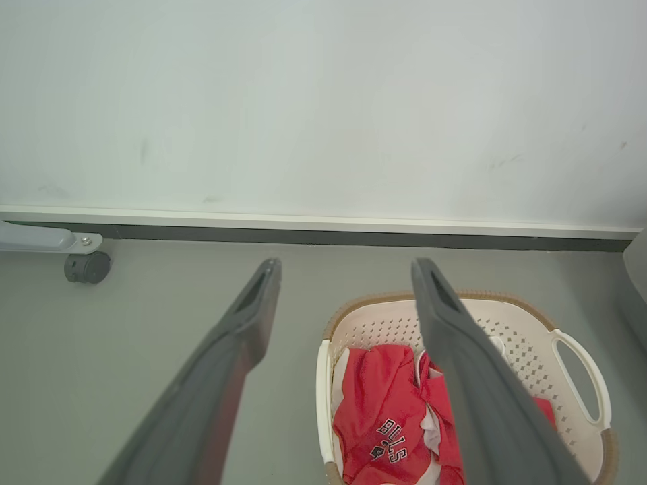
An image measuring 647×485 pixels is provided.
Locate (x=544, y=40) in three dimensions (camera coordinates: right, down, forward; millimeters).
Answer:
(281, -259, 395)

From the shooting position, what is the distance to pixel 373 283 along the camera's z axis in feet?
1.939

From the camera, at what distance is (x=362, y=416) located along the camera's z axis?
0.383 metres

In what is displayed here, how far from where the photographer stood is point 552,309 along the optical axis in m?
0.566

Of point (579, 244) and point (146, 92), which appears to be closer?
point (146, 92)

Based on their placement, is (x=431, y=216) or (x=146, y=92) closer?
(x=146, y=92)

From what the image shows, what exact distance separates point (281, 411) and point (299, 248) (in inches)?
11.71

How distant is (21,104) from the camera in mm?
457

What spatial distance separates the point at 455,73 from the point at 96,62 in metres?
0.459

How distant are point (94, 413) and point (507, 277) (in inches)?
27.73

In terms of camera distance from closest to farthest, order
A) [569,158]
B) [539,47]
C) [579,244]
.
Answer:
[539,47], [569,158], [579,244]

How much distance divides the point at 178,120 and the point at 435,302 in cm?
49.2

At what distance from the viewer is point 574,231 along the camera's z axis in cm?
61.6

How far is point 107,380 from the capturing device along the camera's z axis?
45.7cm

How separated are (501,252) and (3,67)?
0.846m

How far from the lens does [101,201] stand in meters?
0.578

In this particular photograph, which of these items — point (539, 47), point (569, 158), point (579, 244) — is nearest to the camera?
point (539, 47)

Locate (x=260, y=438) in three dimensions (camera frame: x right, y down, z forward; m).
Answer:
(-0.082, 0.256, 0.416)

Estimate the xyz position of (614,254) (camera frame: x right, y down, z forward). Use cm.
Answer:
(63.4, 2.6, 65.4)

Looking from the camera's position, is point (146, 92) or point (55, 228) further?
point (55, 228)

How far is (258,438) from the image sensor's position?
41.6cm

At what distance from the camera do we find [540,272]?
0.623m

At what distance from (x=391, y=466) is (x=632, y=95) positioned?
612 mm
